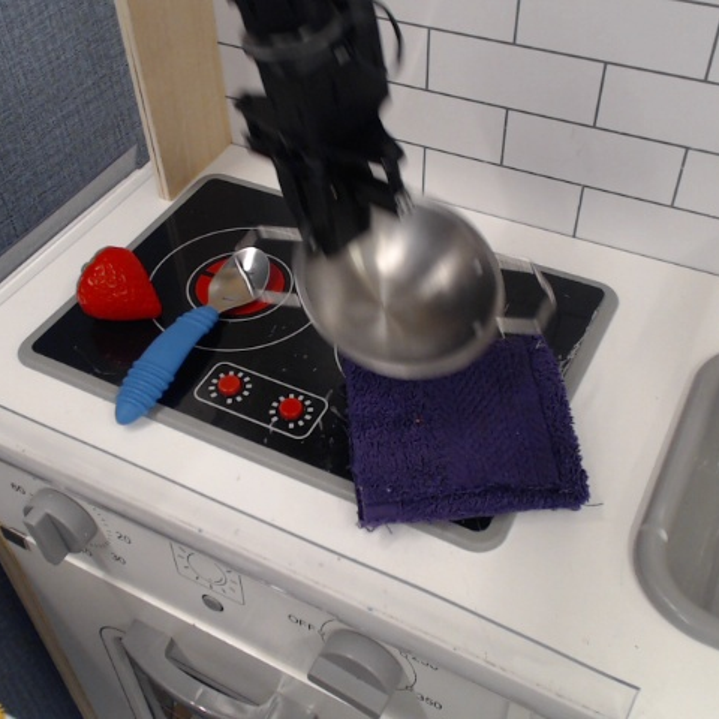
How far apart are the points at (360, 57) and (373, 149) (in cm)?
4.0
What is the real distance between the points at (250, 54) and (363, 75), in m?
0.05
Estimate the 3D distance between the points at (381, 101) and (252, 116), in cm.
6.0
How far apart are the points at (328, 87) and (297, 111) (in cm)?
1.6
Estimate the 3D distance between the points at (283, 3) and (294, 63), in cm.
2.3
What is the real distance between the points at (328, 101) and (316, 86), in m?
0.01
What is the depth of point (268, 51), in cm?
35.5
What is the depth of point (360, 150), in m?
0.38
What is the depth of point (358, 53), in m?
0.38
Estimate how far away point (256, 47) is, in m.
0.36
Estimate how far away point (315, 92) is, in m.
0.37
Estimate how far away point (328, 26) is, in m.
0.36
